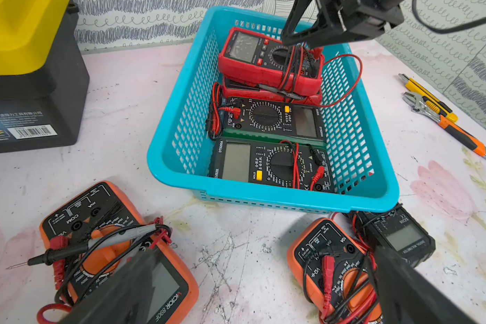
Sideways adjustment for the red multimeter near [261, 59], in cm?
0.6 cm to the left
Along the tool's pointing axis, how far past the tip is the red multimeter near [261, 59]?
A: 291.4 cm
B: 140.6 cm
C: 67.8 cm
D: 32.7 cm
D
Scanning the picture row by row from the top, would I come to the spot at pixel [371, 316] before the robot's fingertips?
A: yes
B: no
B
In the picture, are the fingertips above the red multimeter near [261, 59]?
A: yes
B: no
B
